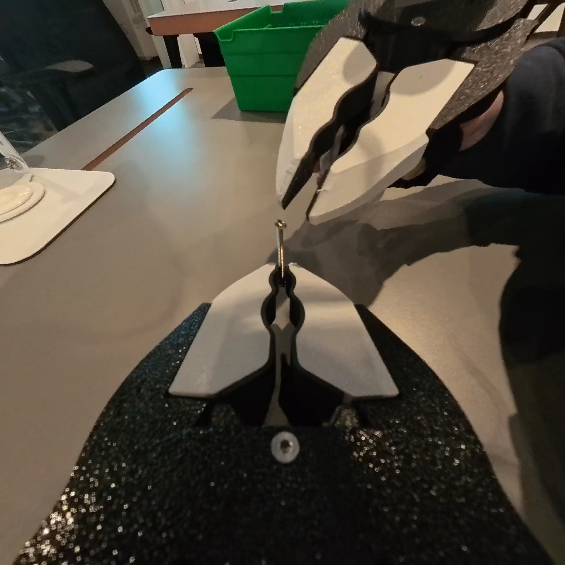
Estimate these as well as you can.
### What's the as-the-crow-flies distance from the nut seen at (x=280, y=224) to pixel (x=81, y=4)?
around 54.7 inches

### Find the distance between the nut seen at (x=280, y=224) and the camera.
around 5.3 inches

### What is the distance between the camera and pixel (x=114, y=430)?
around 2.2 inches

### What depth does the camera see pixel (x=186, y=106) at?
around 18.5 inches

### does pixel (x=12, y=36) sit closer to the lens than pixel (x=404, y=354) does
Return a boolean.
false

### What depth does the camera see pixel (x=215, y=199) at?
around 11.0 inches

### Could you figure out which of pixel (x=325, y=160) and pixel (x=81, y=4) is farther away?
pixel (x=81, y=4)

